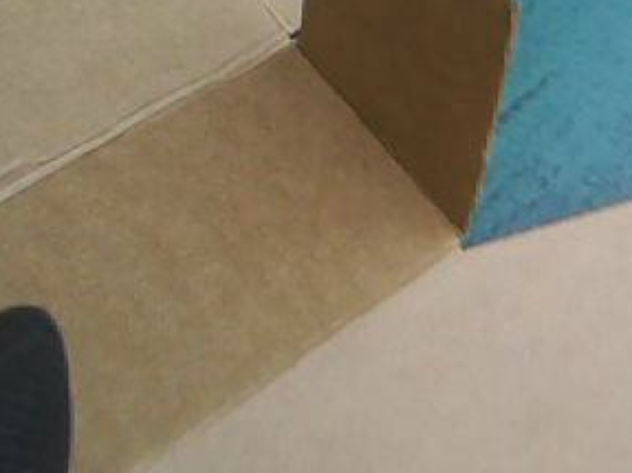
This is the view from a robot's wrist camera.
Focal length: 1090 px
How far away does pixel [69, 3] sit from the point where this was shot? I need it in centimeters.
36.8 cm.

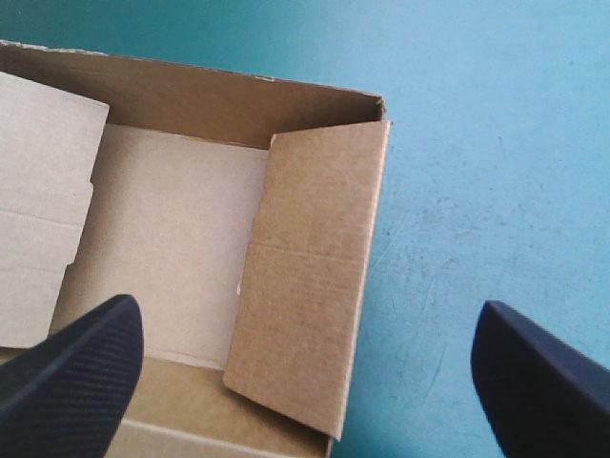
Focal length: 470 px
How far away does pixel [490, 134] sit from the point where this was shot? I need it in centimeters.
37.6 cm.

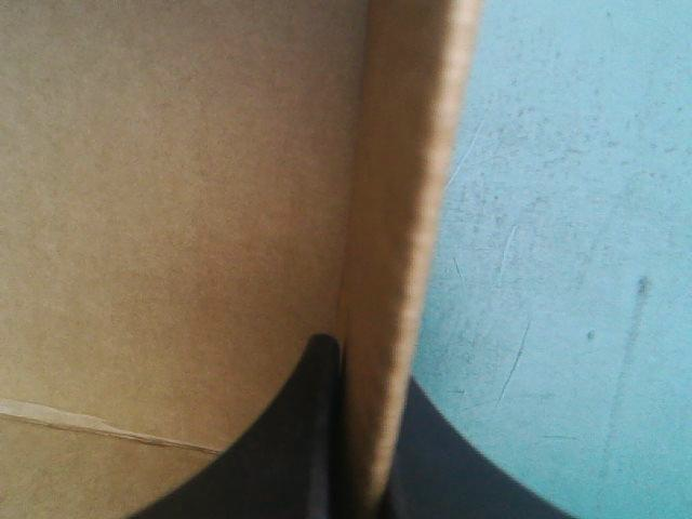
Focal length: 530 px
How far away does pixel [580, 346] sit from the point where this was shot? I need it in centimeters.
28.1 cm.

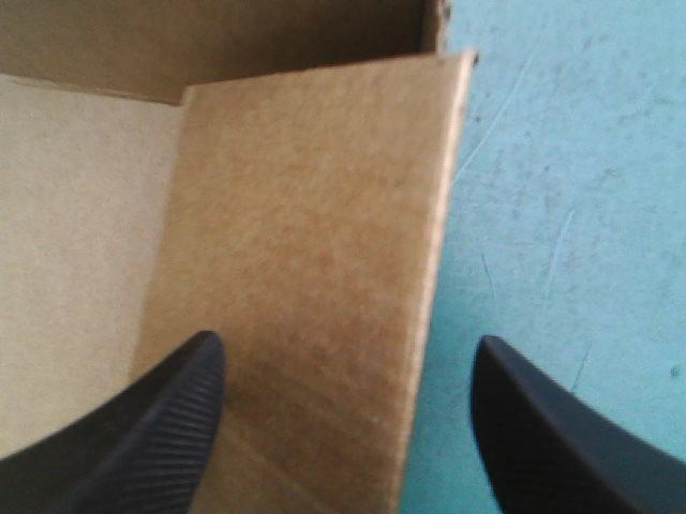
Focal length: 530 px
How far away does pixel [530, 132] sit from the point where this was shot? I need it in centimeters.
20.0 cm.

